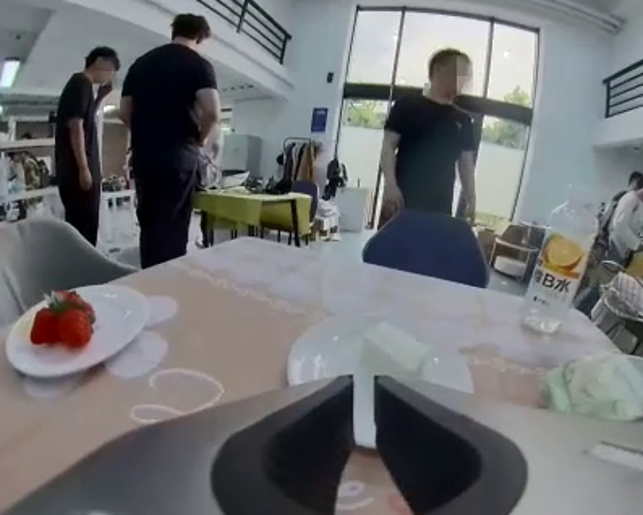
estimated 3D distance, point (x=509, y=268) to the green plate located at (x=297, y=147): not in this picture
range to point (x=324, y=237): 3.6 m
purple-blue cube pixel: not in the image
